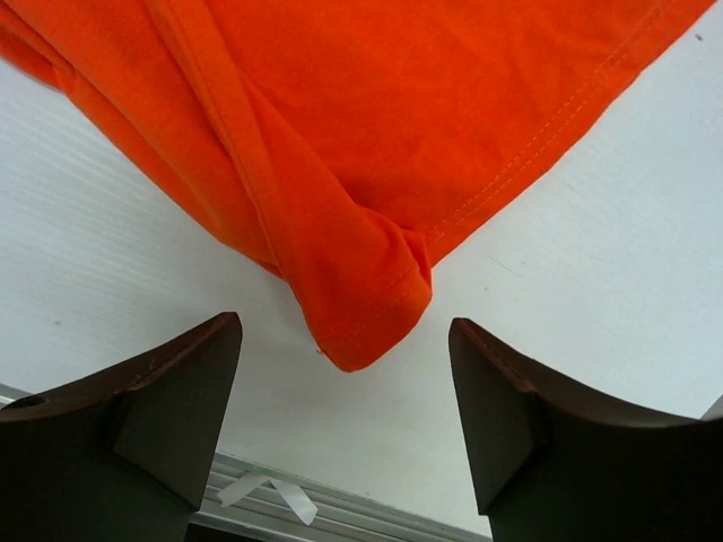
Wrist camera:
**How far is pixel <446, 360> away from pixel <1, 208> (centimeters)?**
21.5 centimeters

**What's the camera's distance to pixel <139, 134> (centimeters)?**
16.8 centimeters

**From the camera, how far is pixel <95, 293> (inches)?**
7.6 inches

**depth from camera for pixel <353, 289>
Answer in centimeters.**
17.6 centimeters

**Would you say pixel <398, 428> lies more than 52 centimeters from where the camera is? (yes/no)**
no

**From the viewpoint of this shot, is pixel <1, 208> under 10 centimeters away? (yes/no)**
no

